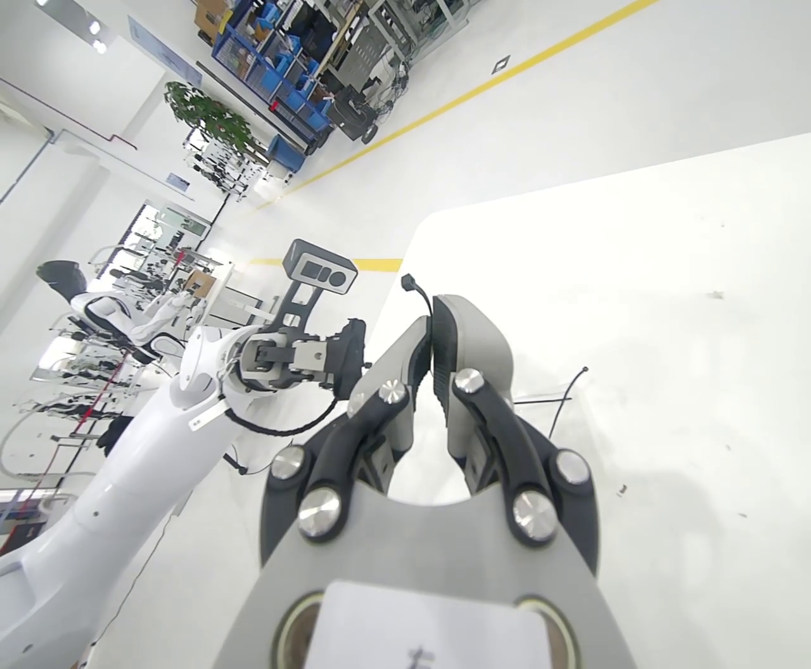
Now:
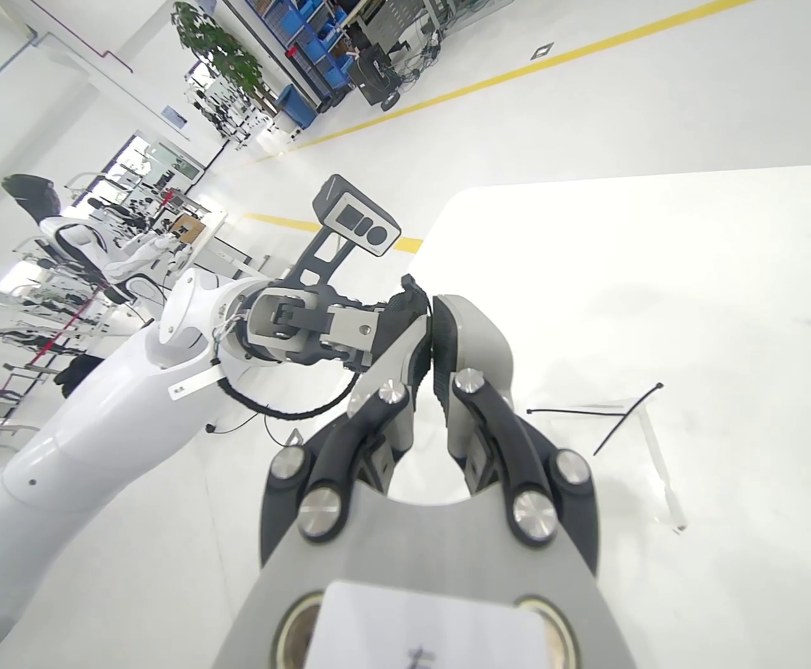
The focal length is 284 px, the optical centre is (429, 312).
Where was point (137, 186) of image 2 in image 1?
[151, 251]
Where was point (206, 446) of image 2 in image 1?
[241, 488]
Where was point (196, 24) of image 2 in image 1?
[187, 98]
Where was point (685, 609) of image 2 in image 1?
[629, 563]
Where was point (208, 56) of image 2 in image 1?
[200, 123]
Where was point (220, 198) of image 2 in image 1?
[228, 248]
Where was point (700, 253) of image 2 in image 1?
[618, 246]
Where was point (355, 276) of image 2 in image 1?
[358, 303]
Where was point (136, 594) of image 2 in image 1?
[192, 643]
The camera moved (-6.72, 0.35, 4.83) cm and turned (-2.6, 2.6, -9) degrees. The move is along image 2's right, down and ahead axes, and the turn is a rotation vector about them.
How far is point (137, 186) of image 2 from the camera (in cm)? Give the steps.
In image 1: (151, 251)
Lens distortion: small
Without the rotation = (151, 251) rotated by (2.6, -2.6, 9) degrees = (135, 187)
Parallax in x = 135 - 137 = -2 px, too small to triangulate
Depth by eye ≈ 454.5 cm
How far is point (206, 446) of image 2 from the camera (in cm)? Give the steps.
In image 1: (241, 488)
Lens distortion: small
Without the rotation = (241, 488) rotated by (2.6, -2.6, 9) degrees = (202, 444)
Parallax in x = 202 - 206 = -4 px, too small to triangulate
Depth by eye ≈ 200.1 cm
